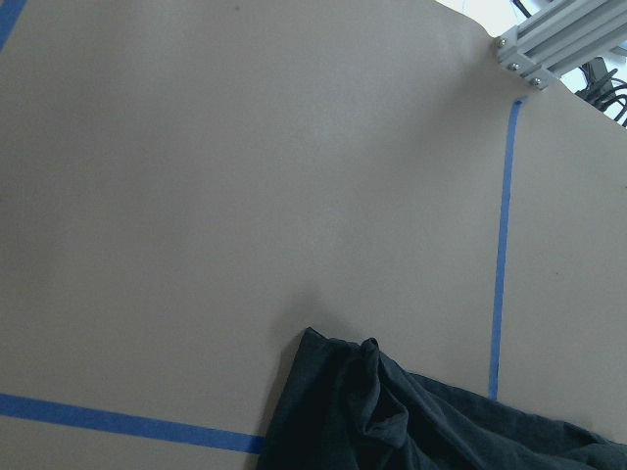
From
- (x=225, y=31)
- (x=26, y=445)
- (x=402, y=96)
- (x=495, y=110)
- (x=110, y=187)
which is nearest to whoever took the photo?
(x=26, y=445)

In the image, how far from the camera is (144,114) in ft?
0.936

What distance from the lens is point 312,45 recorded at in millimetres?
353

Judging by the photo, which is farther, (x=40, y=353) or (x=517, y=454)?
(x=517, y=454)

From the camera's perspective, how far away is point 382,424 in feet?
0.907

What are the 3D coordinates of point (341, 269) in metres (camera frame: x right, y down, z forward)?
(0.019, 0.023, 0.323)

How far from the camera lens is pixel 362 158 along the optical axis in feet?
1.156

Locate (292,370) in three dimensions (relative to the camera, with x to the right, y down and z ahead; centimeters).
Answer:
(-1.3, 8.3, 28.4)

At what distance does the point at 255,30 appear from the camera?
0.333 metres

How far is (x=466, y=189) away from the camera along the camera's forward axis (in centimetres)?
39.6

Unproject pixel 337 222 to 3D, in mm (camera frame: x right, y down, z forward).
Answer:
(17, -11, 329)

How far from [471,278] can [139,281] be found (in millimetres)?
257

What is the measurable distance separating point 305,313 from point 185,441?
10.4cm

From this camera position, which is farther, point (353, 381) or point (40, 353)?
point (353, 381)

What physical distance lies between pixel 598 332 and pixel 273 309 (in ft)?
1.088

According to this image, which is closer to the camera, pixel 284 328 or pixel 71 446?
pixel 71 446

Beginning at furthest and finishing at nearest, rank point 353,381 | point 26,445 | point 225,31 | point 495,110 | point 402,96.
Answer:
1. point 495,110
2. point 402,96
3. point 225,31
4. point 353,381
5. point 26,445

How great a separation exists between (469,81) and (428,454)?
1.061 feet

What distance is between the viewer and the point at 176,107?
0.970 ft

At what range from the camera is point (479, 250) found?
0.388m

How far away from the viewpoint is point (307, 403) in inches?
11.12

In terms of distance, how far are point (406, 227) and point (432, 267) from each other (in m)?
0.039

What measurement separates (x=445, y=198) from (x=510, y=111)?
5.39 inches
